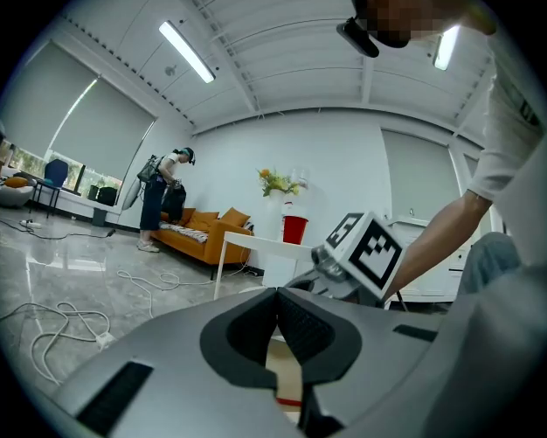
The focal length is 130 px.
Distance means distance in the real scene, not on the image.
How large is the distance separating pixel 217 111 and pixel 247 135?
3.636 feet

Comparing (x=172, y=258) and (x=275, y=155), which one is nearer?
(x=172, y=258)

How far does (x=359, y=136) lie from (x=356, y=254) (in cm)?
219.0

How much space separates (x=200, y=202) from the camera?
7.150ft

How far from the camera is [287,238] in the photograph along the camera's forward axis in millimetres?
347

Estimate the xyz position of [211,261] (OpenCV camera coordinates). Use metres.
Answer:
(-0.541, 0.369, 1.052)

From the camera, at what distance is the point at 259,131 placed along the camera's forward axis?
83.73 inches

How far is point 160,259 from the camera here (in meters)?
1.137

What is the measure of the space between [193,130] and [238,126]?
1.503 m

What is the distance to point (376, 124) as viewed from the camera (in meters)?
1.468

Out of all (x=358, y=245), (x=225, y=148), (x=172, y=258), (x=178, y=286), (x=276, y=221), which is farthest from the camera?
(x=225, y=148)

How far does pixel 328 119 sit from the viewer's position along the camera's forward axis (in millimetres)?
1748

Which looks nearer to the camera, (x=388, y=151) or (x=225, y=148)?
(x=388, y=151)

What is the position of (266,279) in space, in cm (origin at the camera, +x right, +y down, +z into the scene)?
(-7.2, 57.7, 119.3)

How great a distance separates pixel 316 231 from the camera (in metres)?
1.448

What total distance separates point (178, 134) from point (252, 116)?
189.1 centimetres

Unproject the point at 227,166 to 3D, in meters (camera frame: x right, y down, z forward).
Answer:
(-0.799, -0.918, 2.161)

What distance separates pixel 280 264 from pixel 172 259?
1249mm

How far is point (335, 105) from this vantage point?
1617 millimetres

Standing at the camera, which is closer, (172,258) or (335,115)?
(172,258)

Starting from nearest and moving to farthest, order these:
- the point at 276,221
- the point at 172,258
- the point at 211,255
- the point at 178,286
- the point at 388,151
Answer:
the point at 276,221 → the point at 178,286 → the point at 211,255 → the point at 172,258 → the point at 388,151

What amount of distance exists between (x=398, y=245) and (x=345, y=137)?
2.103 m

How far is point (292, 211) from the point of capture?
1261mm
